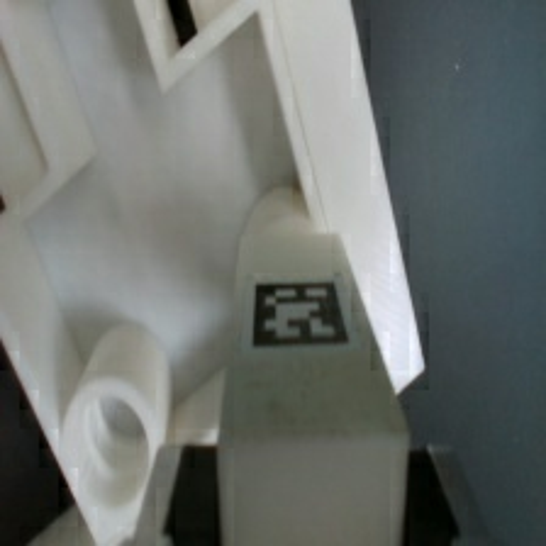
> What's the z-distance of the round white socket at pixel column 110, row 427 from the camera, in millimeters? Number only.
165
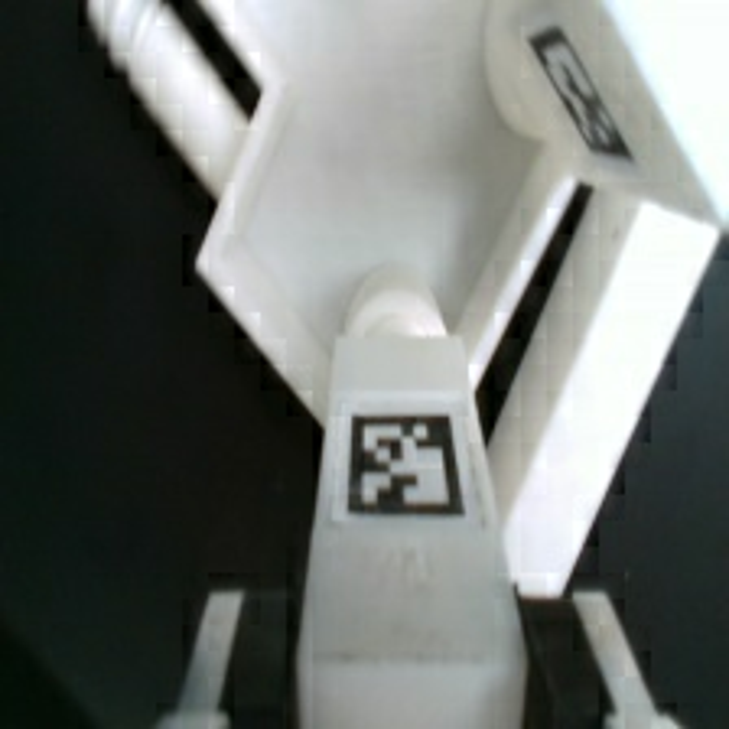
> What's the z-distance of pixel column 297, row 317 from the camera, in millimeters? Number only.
164
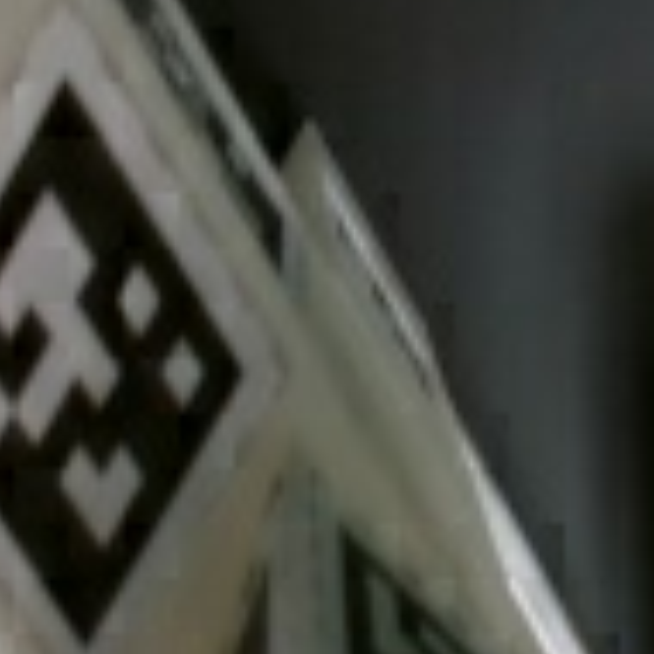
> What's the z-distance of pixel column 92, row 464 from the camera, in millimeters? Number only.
94
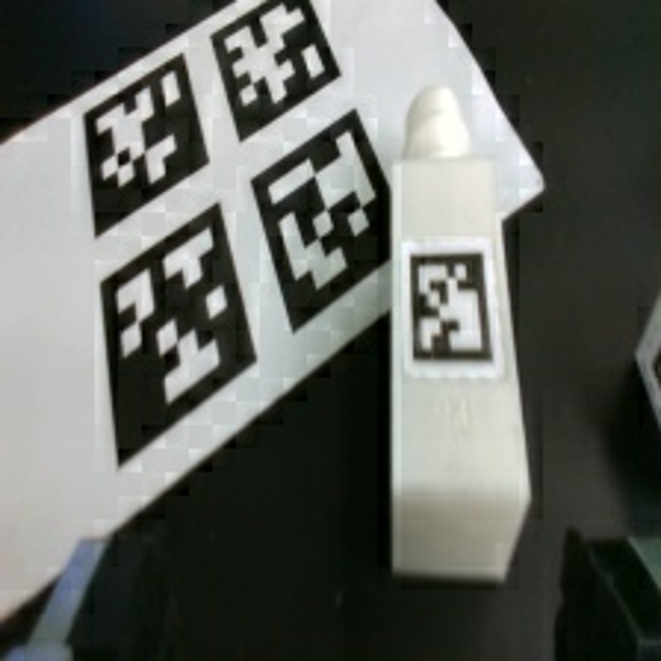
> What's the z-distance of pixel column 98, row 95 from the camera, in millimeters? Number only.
216
